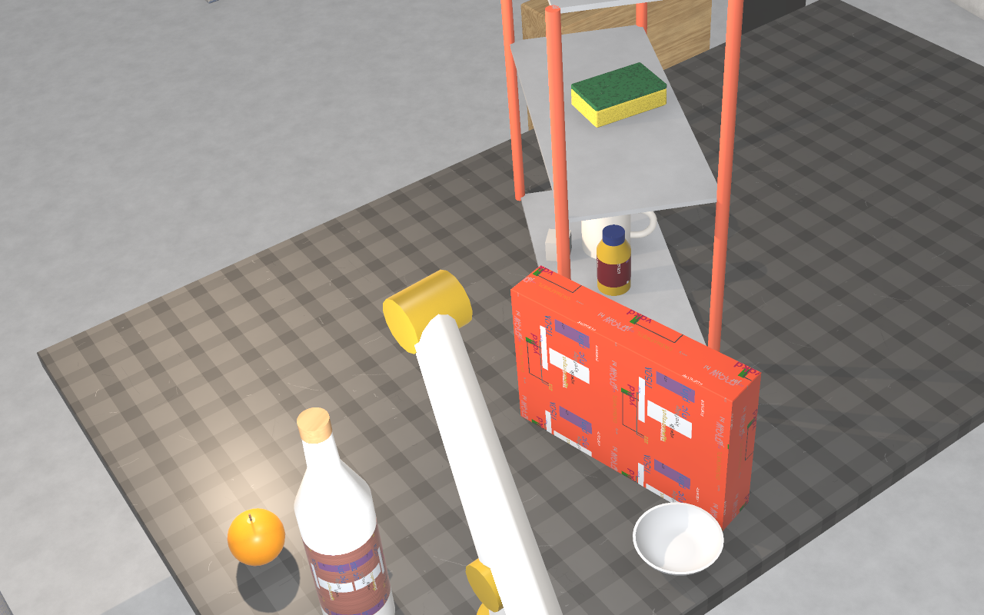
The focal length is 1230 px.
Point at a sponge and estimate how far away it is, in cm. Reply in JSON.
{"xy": [618, 94], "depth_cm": 151.3}
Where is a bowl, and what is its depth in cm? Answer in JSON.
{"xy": [678, 538], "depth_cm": 136.1}
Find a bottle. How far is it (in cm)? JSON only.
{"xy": [613, 261], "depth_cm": 163.3}
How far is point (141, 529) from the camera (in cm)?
262.2
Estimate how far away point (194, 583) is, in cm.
136.8
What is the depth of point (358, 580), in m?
1.227
